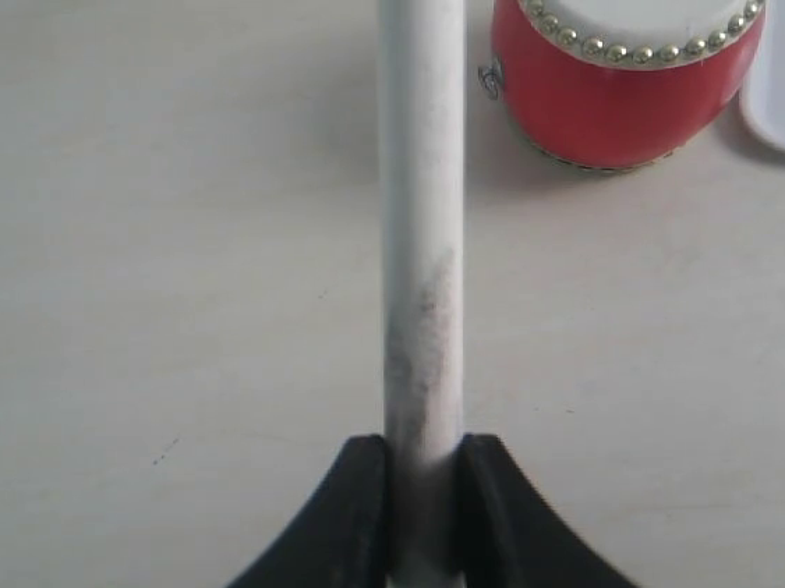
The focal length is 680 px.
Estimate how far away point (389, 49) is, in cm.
9.9
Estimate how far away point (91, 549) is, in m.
0.34
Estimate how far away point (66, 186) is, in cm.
42.1
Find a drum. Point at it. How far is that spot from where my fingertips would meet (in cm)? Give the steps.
Where the fingertips would meet: pixel (424, 486), depth ≈ 12.0 cm
Drum: pixel (621, 96), depth ≈ 33.1 cm
Forward = object depth - fingertip depth = 33.1 - 12.0 = 21.1 cm
Right of the fingertips ≈ 9.7 cm
Down from the fingertips ≈ -13.1 cm
Distance = √(forward² + right² + down²) = √(21.1² + 9.7² + (-13.1)²) = 26.7 cm
